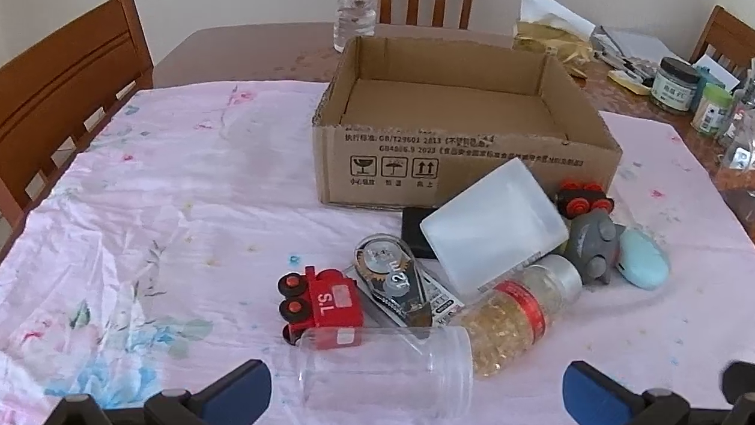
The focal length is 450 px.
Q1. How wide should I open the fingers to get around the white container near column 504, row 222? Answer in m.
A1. Something like 0.082 m.

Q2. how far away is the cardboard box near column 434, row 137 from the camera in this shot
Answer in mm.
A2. Roughly 326 mm from the viewpoint.

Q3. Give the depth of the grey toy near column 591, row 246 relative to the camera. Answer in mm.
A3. Roughly 311 mm.

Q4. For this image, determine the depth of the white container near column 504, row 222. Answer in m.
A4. The camera is 0.292 m from the white container near column 504, row 222.

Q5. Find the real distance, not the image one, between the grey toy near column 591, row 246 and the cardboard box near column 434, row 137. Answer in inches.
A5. About 5.6 in apart.

